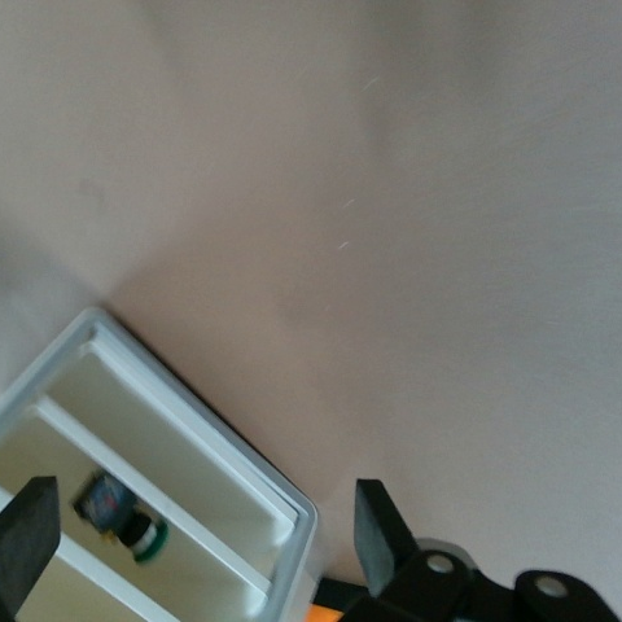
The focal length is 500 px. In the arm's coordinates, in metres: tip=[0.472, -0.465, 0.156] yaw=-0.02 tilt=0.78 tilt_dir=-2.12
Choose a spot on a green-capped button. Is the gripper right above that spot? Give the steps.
Green-capped button: pixel (119, 513)
Going straight down, the gripper lands at: (350, 247)
Error right in the image ~ -0.128 m
Error up in the image ~ -0.230 m
Image right, in the arm's axes = (cos(yaw), sin(yaw)) = (cos(-0.02), sin(-0.02)) = (1.000, -0.020)
Image up, in the arm's axes = (-sin(yaw), cos(yaw)) = (0.020, 1.000)
Move = error right * image right + error up * image up = -0.128 * (1.000, -0.020) + (-0.230) * (0.020, 1.000) = (-0.133, -0.227) m
New position = tip + move = (0.472, -0.465) + (-0.133, -0.227) = (0.339, -0.692) m
Distance to move = sqrt((-0.133)**2 + (-0.227)**2) = 0.263 m
Lined up (within 0.02 m)? 0.263 >= 0.02, so no
